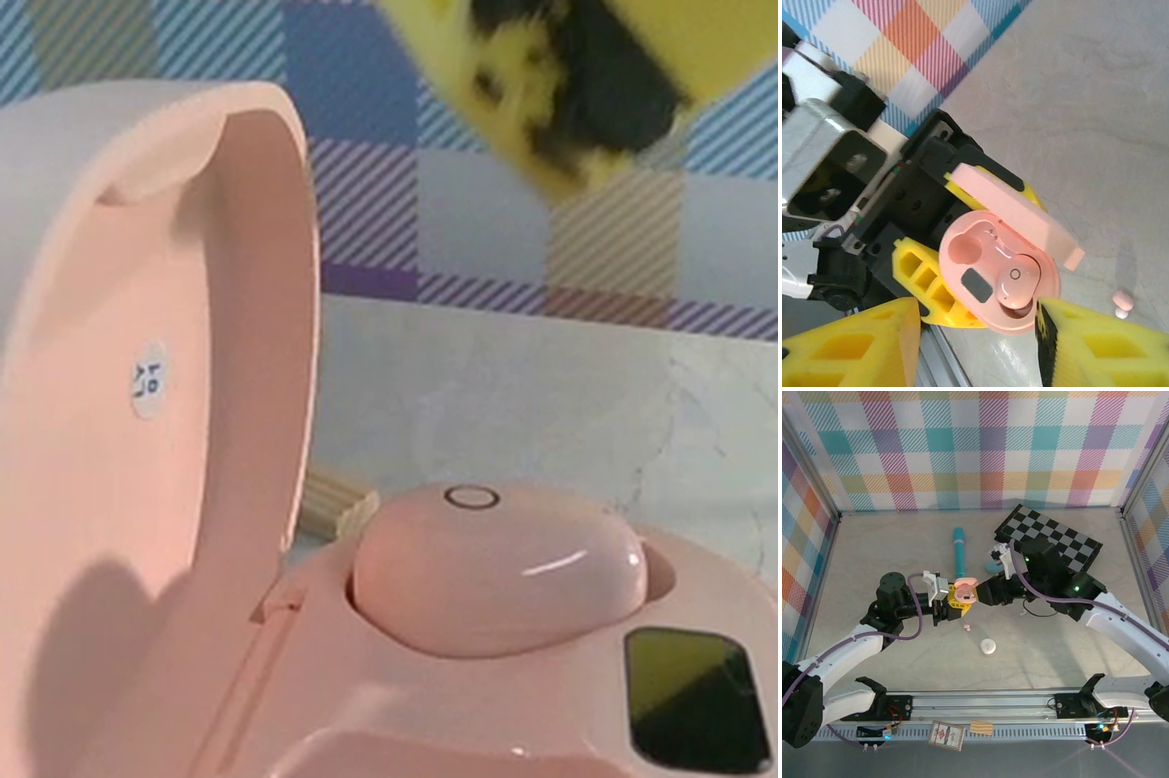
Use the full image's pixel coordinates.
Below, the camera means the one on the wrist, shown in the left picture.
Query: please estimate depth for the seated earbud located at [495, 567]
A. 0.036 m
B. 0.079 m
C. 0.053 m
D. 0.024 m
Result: B.
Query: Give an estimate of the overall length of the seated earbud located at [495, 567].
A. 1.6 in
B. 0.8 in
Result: B.
